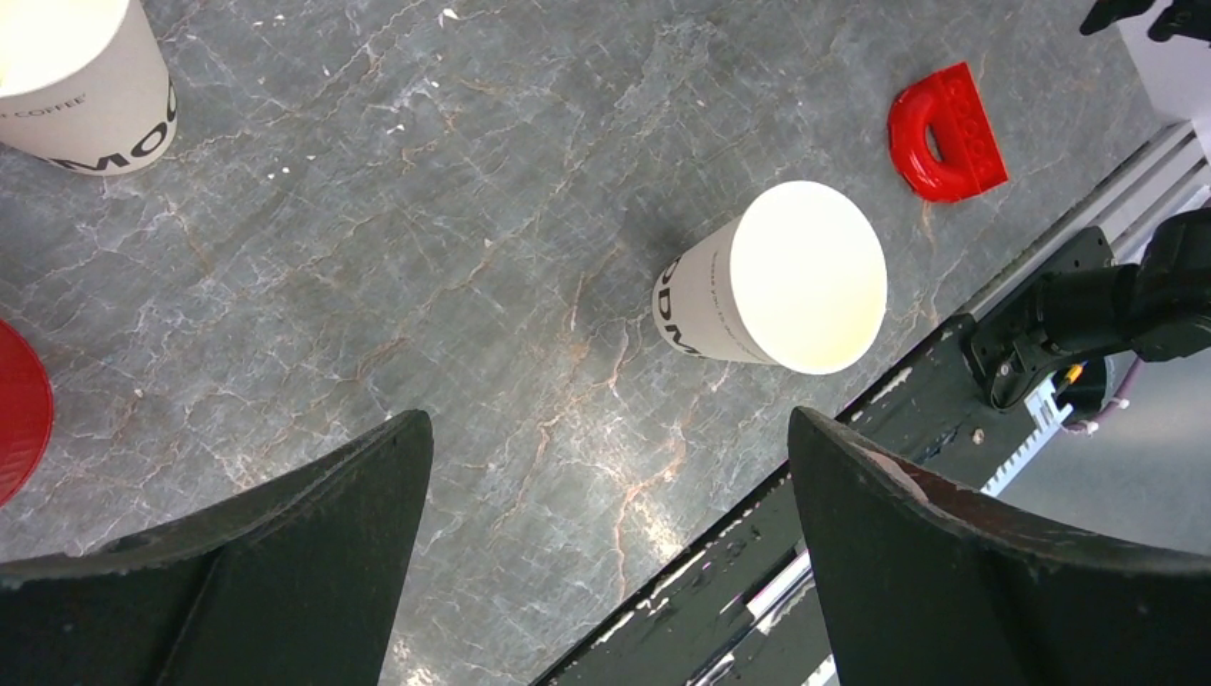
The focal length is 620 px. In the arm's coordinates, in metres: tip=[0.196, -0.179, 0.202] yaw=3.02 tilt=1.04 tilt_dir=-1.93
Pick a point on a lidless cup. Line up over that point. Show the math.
Lidless cup: at (779, 279)
Spot straight below the gripper: (479, 418)
Offset right in the picture ≈ 0.113 m
Offset up in the picture ≈ 0.061 m
Picture right, in the arm's axes = (cos(yaw), sin(yaw)) = (cos(3.02), sin(3.02)) = (-0.993, 0.121)
Picture up, in the arm's axes = (-sin(yaw), cos(yaw)) = (-0.121, -0.993)
Move = offset right * picture right + offset up * picture up = 0.113 * (-0.993, 0.121) + 0.061 * (-0.121, -0.993) = (-0.120, -0.047) m
Goal = tip + move = (0.196, -0.179) + (-0.120, -0.047) = (0.076, -0.226) m
Distance to move = sqrt((-0.120)^2 + (-0.047)^2) = 0.129 m
Lined up already (within 0.02 m)? 0.129 >= 0.02, so no
